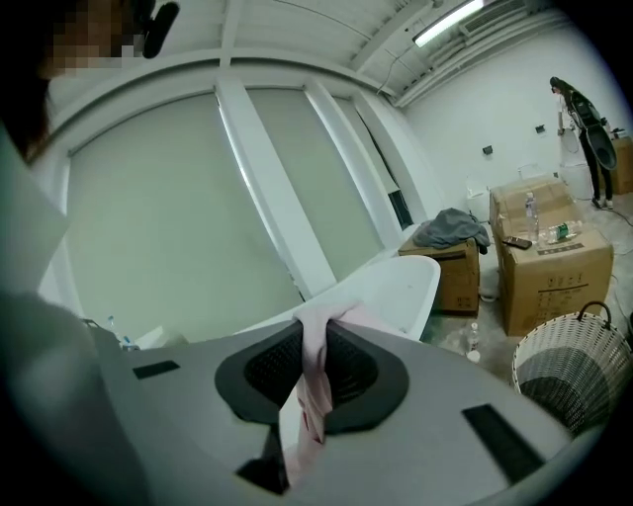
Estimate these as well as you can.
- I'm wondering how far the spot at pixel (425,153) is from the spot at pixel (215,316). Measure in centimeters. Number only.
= 370.6
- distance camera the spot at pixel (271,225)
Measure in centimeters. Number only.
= 92.1
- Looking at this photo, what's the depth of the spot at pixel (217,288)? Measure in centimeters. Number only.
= 79.7
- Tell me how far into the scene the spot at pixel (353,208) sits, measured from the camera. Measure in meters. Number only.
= 1.342
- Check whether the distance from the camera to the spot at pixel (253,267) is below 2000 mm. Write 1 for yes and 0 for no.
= 1
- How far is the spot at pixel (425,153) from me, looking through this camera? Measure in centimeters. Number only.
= 213.6
